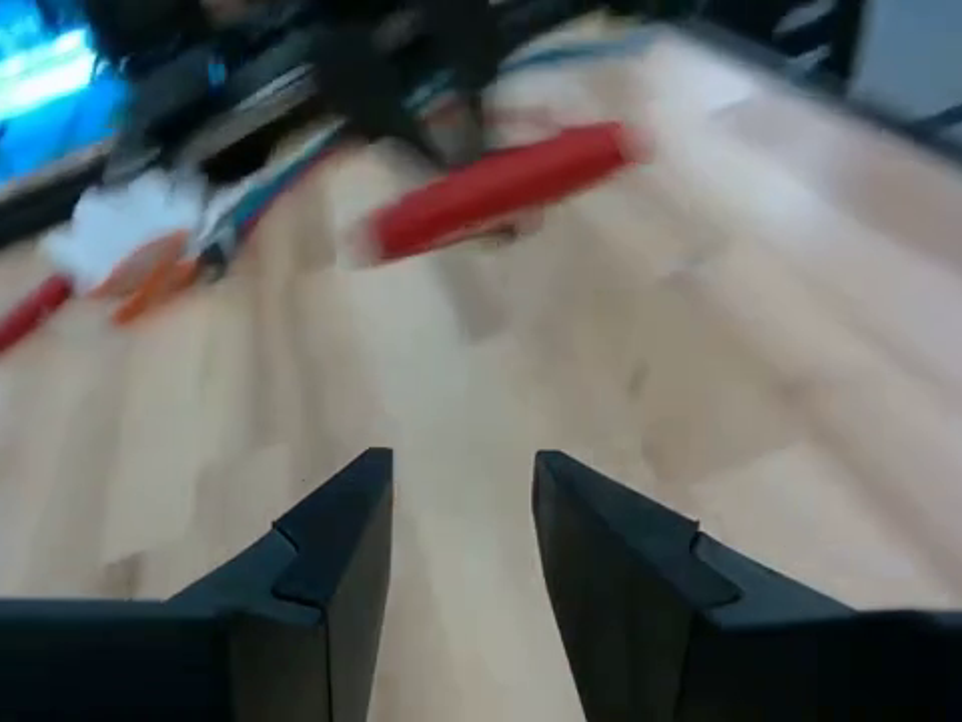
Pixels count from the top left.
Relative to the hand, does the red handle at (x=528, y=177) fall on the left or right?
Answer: Right
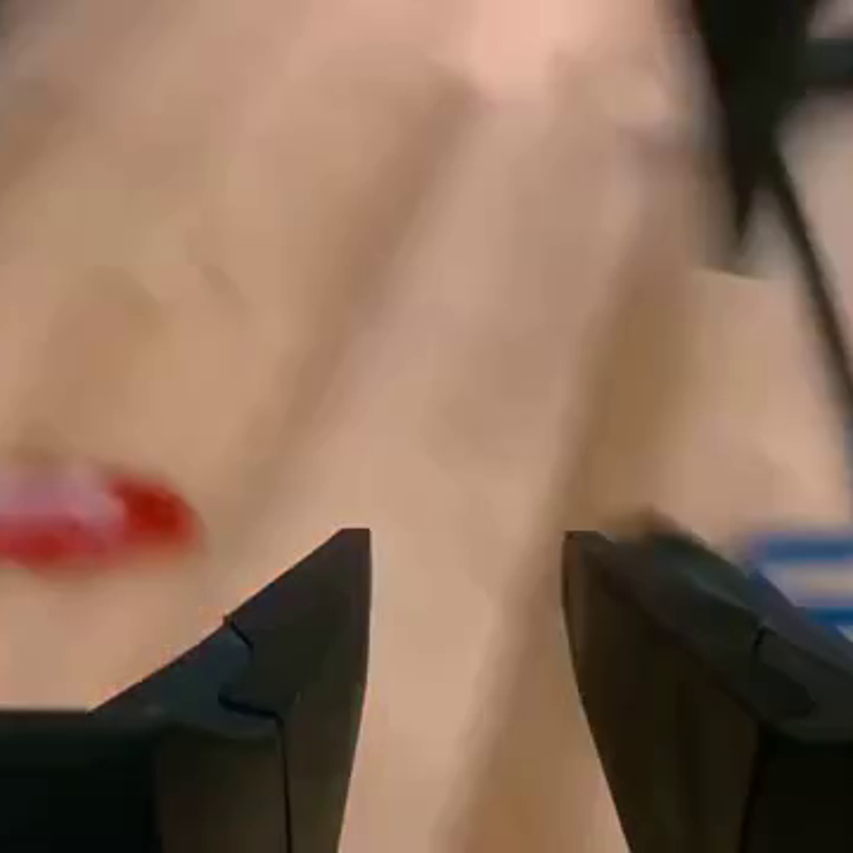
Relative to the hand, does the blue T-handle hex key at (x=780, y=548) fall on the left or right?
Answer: Right
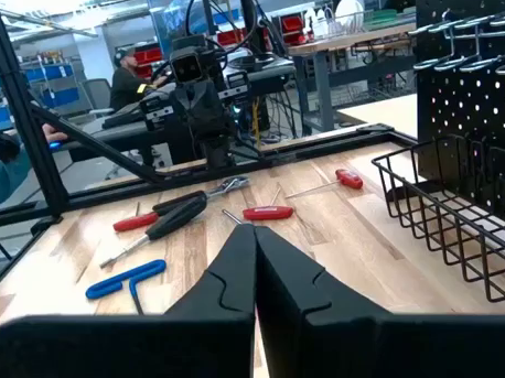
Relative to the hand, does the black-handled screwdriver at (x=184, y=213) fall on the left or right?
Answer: Left
